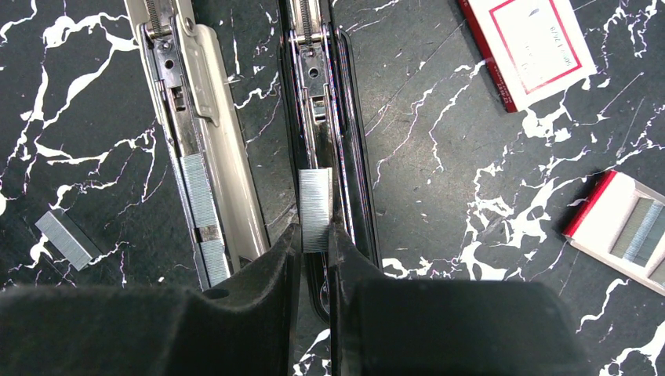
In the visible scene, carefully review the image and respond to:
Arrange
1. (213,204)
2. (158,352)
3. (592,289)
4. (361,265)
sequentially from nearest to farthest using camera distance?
(158,352) → (361,265) → (213,204) → (592,289)

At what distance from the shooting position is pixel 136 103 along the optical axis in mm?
182

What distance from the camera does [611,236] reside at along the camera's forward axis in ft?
0.544

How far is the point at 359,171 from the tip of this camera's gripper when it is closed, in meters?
0.038

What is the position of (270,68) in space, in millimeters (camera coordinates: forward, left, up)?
(174, 32, 63)

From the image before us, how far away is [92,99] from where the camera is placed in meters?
0.183

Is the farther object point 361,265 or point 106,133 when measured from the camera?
point 106,133

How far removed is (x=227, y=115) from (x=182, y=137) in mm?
27

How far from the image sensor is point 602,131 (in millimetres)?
168

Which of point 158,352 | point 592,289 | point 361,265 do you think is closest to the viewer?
point 158,352

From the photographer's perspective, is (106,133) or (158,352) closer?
(158,352)

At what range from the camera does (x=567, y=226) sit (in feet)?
0.578

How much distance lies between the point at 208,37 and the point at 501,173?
0.162m

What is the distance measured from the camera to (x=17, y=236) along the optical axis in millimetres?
198

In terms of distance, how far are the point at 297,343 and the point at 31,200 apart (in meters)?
0.174

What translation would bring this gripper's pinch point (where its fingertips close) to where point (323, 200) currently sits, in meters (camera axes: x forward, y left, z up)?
(-0.001, -0.004, 0.013)

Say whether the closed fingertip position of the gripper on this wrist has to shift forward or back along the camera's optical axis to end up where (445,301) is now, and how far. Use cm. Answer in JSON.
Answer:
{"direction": "back", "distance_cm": 11.6}

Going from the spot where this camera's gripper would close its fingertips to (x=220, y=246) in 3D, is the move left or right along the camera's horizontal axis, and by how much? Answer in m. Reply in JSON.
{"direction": "left", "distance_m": 0.045}

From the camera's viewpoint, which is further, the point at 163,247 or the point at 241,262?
the point at 163,247

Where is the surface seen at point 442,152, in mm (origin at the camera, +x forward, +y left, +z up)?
(175, -56, 20)

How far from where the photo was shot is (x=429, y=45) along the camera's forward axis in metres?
0.168

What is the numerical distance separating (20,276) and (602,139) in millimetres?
333

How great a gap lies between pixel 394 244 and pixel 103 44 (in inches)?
7.38

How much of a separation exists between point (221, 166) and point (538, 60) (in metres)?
0.156

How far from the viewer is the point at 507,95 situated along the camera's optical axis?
0.531ft

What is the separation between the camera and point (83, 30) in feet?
0.583

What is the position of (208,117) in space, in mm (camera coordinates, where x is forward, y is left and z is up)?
(159, 59, 35)
